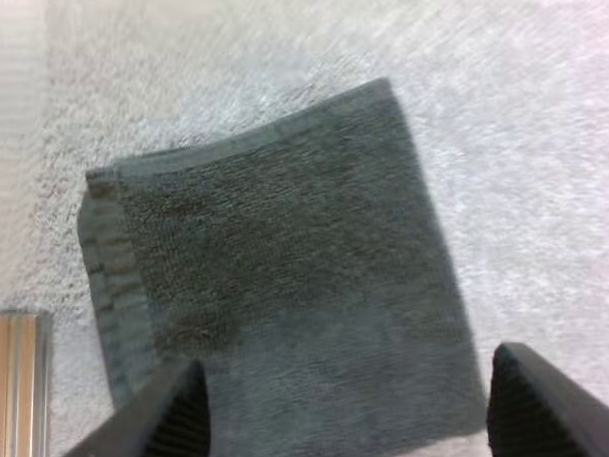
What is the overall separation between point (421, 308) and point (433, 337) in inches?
0.51

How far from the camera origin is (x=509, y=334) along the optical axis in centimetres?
28.3

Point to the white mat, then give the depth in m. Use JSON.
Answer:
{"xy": [529, 139], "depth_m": 0.286}

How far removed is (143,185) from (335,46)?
11.1 cm

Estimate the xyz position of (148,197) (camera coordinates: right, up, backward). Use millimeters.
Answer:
(-64, 13, -255)

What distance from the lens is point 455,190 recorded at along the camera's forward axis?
0.940ft

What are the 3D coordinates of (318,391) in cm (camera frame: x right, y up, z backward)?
(0.6, -6.8, -25.4)

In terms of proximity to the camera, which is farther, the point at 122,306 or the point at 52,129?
the point at 52,129

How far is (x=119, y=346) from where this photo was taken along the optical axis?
0.258 metres

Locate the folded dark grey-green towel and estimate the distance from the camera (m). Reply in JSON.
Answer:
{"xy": [278, 250], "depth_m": 0.256}

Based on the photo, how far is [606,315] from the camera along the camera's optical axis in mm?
282

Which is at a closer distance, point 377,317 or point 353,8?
point 377,317

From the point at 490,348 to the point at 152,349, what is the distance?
0.152m

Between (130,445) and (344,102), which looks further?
(344,102)

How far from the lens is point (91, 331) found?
289 mm

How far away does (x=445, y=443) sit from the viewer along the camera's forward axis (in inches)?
11.08

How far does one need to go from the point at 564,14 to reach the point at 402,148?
0.110 m

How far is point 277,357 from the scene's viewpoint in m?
0.256

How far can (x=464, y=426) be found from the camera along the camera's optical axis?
0.840 feet
